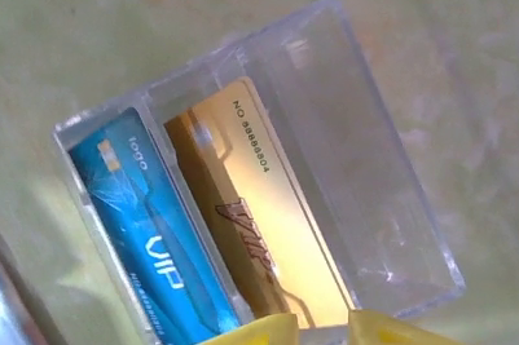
Held up as a printed transparency and seen from its printed side, which side of the thin credit card at (x=143, y=212) would the gold card at (x=237, y=171) be on, right or left?
Right.

Tap the gold card at (x=237, y=171) on its side farthest from the thin credit card at (x=143, y=212). Does it scoot right or left as the camera sees it?
Left.

